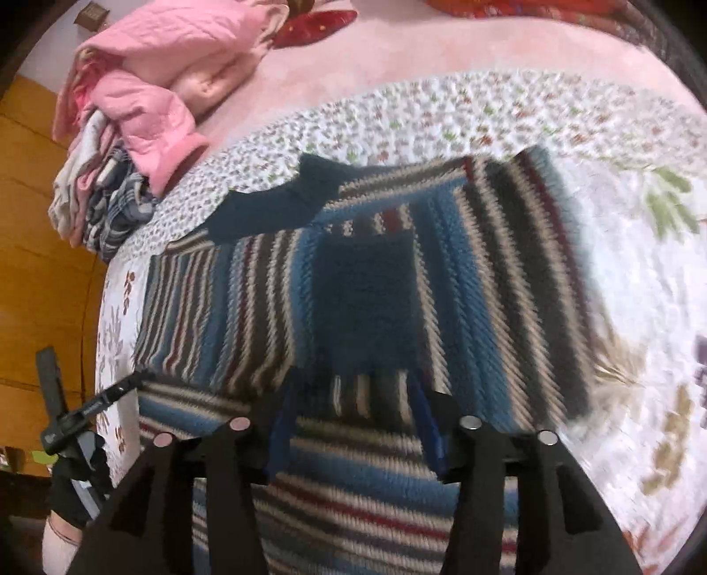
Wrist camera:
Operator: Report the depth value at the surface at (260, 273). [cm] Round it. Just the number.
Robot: 22
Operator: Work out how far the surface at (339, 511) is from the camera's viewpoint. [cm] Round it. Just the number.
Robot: 17
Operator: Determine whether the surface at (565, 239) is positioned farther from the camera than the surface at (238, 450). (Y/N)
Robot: Y.
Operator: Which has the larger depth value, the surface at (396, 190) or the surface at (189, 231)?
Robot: surface at (189, 231)
